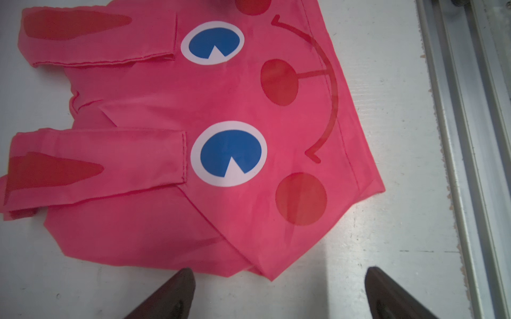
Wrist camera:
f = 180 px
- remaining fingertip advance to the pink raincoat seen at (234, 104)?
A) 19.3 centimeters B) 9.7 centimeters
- B)
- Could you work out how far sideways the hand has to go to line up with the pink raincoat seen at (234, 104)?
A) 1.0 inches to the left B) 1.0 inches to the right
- A)
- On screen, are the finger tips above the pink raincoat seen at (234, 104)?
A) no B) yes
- A)
